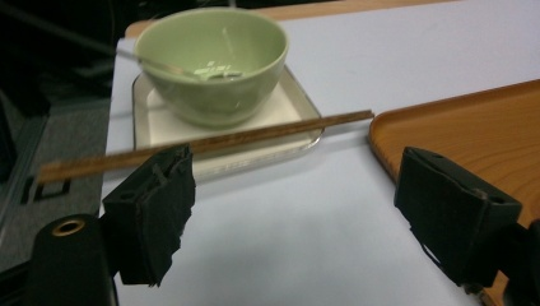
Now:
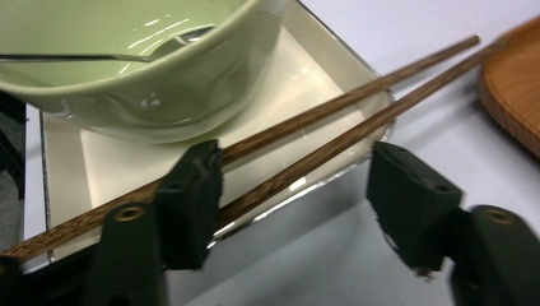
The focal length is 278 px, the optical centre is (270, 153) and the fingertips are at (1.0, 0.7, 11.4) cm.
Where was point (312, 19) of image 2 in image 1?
[294, 83]
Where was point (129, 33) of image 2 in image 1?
[196, 64]
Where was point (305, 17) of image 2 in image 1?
[290, 81]
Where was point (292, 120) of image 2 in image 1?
[274, 126]
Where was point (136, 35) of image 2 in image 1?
[201, 66]
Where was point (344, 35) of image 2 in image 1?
[310, 94]
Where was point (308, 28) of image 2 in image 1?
[292, 87]
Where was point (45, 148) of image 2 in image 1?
[135, 112]
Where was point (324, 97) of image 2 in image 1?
[292, 122]
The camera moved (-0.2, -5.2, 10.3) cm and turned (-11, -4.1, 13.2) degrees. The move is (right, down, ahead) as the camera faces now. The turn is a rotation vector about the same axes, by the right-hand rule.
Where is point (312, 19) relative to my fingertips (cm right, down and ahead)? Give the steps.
Same point in image 1: (294, 83)
Lens distortion: small
Corrected for the turn = (294, 83) rotated by (11, 4.1, -13.2) degrees = (292, 16)
Disparity in x = 292 − 312 = -20 px
Pixels from centre = 292 − 270 = 22 px
Depth = (focal length × move right − pixels from centre × move ahead) / disparity = (278 × (-0.2) − 22 × 10.3) / (-20) = (-55.6 − 226.6) / (-20) = -282.2 / (-20) = 14.1 cm
Right of the camera = (x − centre x) × depth / focal length = (312 − 270) × 14.1 / 278 = 2.1 cm
Down from the camera = (y − centre y) × depth / focal length = (19 − 153) × 14.1 / 278 = -6.8 cm
From the fingertips = (right, down, depth) − fingertips = (2.1, -6.8, 14.1) − (1.0, 0.7, 11.4) = (1.1, -7.5, 2.7) cm
Between the fingers? no
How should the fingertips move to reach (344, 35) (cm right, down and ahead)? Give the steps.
Same point in image 1: (310, 94)
Lens distortion: small
Corrected for the turn = (310, 94) rotated by (11, 4.1, -13.2) degrees = (312, 24)
Disparity in x = 312 − 344 = -32 px
Pixels from centre = 312 − 270 = 42 px
Depth = (focal length × move right − pixels from centre × move ahead) / disparity = (278 × (-0.2) − 42 × 10.3) / (-32) = (-55.6 − 432.6) / (-32) = -488.2 / (-32) = 15.3 cm
Right of the camera = (x − centre x) × depth / focal length = (344 − 270) × 15.3 / 278 = 4.1 cm
Down from the camera = (y − centre y) × depth / focal length = (35 − 153) × 15.3 / 278 = -6.5 cm
From the fingertips = (right, down, depth) − fingertips = (4.1, -6.5, 15.3) − (1.0, 0.7, 11.4) = (3.1, -7.2, 3.9) cm
Between the fingers? no
